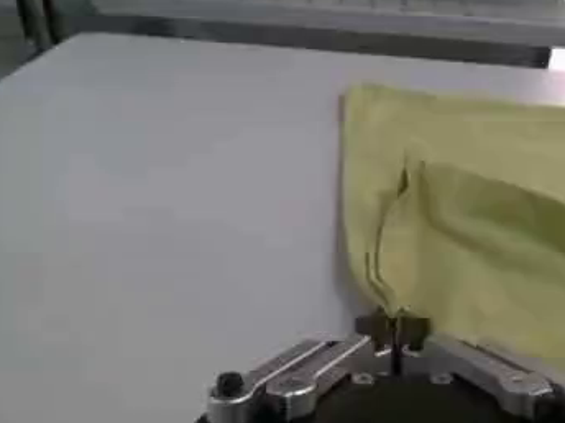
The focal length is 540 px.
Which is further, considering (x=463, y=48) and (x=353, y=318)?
(x=463, y=48)

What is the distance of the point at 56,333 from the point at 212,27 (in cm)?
112.3

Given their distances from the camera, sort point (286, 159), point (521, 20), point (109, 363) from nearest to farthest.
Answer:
point (109, 363) < point (286, 159) < point (521, 20)

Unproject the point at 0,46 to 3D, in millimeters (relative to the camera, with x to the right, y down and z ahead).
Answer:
(-662, -395, 1378)

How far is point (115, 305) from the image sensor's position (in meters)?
0.238

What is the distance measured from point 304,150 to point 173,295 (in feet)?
0.489

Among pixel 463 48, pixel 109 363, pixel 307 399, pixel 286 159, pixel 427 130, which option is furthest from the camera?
pixel 463 48

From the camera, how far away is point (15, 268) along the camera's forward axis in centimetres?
25.9

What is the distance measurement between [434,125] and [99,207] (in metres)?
0.233

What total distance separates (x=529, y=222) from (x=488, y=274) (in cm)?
4.1

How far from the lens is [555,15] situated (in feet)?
3.044

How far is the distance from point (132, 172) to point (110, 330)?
0.125 meters

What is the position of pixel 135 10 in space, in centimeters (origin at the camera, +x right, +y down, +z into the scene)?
(-24.5, -34.2, 95.0)

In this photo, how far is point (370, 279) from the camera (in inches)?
9.63

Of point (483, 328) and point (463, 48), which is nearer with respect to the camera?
point (483, 328)

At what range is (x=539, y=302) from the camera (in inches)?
9.15

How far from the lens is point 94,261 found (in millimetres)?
263

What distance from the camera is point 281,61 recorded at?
0.497 metres

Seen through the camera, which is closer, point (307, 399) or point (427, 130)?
point (307, 399)

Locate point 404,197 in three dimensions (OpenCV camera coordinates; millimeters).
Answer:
(69, -8, 299)

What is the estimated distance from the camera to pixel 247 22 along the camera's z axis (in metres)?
0.935

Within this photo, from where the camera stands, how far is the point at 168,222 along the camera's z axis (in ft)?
0.940

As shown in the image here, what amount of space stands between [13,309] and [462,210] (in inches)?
8.34
